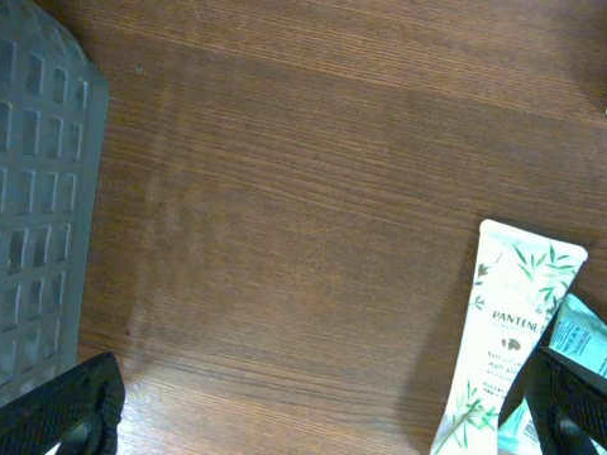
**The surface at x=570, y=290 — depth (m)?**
0.307 metres

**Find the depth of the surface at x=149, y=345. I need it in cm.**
35.9 centimetres

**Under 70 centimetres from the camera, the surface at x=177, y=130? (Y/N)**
Y

